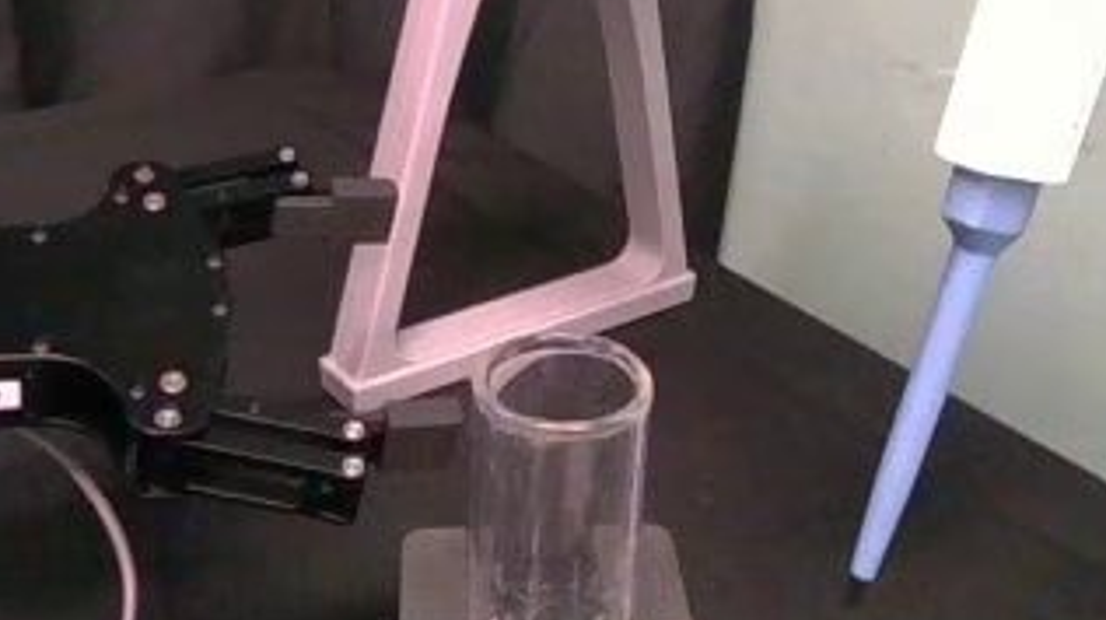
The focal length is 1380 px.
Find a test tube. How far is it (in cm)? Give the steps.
Pixel: (579, 586)
Edges: (471, 591), (632, 593)
Size in pixels = √((632 - 471)² + (593 - 591)²) = 161 px
Physical size ≈ 1.6 cm
Distance from the camera = focal length · physical size / size in pixels = 1380 · 1.6 / 161 = 13.7 cm
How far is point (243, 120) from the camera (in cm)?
77.3
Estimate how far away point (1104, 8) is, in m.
0.268
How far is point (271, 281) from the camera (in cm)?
59.7
